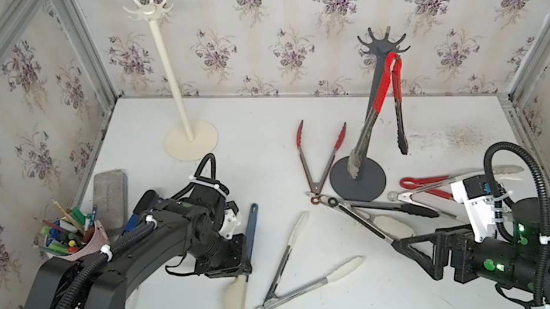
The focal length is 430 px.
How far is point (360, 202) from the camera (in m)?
1.010
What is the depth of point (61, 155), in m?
1.000
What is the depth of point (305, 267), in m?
0.902
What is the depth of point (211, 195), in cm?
73.5
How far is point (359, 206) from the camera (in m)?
0.973
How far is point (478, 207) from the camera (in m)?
0.611
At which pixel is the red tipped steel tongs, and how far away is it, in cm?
(315, 186), 102.5 cm
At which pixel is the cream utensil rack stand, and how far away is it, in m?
(187, 139), 1.121 m
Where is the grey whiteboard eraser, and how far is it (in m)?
(109, 188), 0.996 m
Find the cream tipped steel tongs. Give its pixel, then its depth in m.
(272, 299), 0.848 m
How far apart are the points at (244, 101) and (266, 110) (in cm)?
7.6
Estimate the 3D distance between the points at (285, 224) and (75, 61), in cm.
68.3
